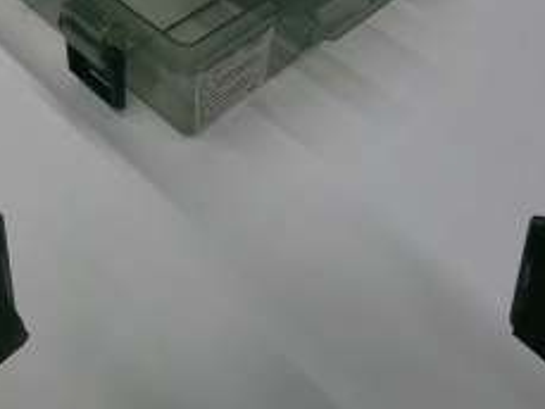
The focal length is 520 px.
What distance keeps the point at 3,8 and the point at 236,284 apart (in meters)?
0.152

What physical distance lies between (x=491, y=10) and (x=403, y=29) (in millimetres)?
45

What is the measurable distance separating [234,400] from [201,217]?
55mm

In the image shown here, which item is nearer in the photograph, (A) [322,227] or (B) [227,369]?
(B) [227,369]

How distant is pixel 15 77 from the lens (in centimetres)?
18.1

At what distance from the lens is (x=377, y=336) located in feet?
0.485

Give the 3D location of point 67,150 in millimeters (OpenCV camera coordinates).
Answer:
(-68, -18, 167)

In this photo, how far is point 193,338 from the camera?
0.140 meters

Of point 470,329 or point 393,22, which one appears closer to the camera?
point 470,329

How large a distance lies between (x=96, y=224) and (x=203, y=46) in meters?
0.062

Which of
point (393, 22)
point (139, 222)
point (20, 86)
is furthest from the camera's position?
point (393, 22)

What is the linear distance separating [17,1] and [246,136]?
0.380 feet

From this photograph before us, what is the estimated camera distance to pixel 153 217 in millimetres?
158

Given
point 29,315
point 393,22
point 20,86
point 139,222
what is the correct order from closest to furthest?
1. point 29,315
2. point 139,222
3. point 20,86
4. point 393,22

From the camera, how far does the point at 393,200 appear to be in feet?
0.569

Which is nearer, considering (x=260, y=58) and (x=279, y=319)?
(x=279, y=319)

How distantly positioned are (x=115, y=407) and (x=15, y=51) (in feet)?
0.455

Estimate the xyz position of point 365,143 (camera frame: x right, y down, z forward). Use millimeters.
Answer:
(32, -21, 185)

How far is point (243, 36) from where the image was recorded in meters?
0.156

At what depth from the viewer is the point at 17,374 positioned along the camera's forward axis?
12.8 cm

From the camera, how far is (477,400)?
142 mm

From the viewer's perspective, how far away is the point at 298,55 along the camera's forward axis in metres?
0.200

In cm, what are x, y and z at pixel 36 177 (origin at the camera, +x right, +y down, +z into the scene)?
(-7.6, -0.9, 16.0)
